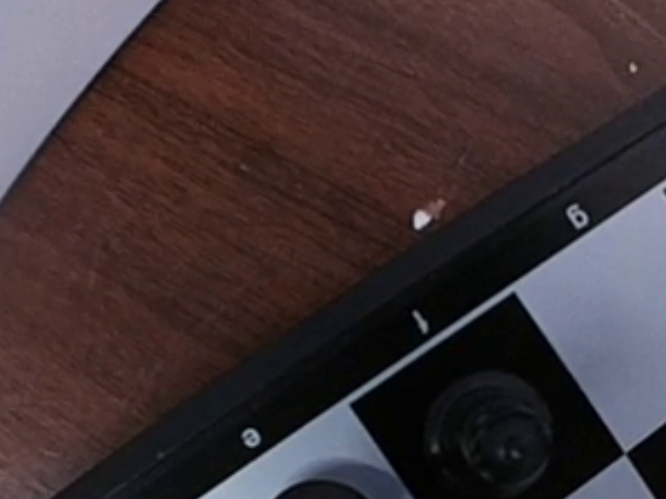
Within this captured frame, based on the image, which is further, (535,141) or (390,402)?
(535,141)

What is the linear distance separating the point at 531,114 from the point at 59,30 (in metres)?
0.090

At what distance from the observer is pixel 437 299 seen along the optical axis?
11.8 centimetres

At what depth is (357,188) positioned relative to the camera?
140 millimetres

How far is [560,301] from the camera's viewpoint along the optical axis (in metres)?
0.116

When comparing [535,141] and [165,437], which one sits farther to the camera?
[535,141]

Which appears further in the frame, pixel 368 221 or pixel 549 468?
pixel 368 221

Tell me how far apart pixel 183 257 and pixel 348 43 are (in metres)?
0.052

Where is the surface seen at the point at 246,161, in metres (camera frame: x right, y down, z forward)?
(-0.017, -0.017, 0.144)

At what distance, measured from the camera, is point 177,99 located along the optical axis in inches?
5.82

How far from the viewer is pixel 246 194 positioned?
14.2 cm

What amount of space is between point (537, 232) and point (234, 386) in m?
0.054

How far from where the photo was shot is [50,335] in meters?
0.140

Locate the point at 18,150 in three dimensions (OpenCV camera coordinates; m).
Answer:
(-0.063, -0.021, 0.143)

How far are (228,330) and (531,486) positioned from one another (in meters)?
0.060

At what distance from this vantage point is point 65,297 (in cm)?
14.1

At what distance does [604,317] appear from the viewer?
0.115 metres

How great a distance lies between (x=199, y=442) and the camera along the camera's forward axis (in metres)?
0.116

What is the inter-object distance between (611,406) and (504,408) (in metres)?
0.020

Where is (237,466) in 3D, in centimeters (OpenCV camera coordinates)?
(-1.6, 3.4, 11.5)

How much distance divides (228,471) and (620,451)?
6.2cm
